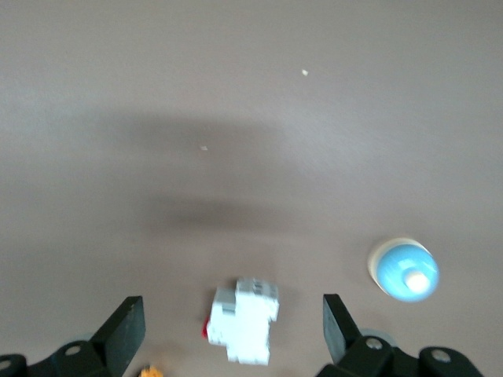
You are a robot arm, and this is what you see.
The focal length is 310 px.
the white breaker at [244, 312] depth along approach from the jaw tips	0.138 m.
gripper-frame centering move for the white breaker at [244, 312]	Right 0.003 m, down 0.082 m.
